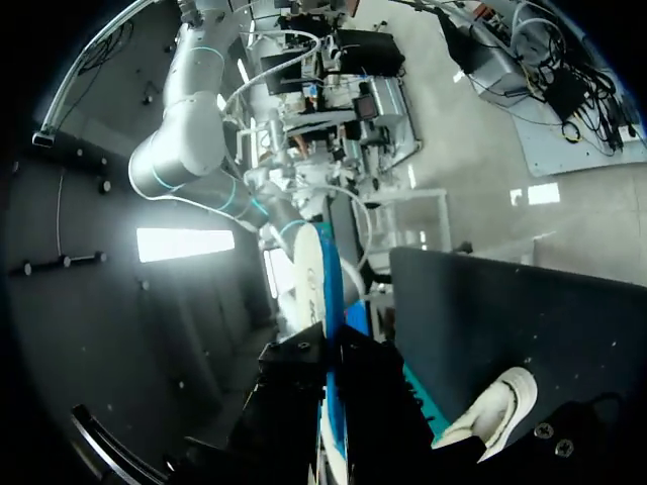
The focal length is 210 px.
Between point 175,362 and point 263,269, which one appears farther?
point 263,269

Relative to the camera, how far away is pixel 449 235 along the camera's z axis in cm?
138.2

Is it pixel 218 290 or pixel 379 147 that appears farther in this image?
pixel 218 290

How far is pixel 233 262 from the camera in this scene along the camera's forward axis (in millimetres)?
4528

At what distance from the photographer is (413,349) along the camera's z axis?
56.9 centimetres

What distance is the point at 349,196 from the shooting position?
4.203 feet

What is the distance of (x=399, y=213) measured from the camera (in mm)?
2188

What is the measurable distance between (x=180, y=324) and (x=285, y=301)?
306.1 centimetres

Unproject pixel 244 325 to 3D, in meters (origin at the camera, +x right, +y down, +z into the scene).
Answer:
(-2.044, 1.845, 4.585)

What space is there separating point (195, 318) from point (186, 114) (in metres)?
3.523

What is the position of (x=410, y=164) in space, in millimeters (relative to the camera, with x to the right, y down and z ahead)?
(745, -776, 1755)

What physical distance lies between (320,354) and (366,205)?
130.2 centimetres

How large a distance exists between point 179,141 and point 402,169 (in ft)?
6.729

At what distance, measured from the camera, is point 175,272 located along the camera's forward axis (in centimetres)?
250.7

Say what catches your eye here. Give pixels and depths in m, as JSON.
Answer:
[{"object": "insole", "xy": [325, 293], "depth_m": 0.103}]

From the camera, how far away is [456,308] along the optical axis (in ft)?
1.137

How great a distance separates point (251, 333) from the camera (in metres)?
4.892

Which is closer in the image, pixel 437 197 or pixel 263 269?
pixel 437 197
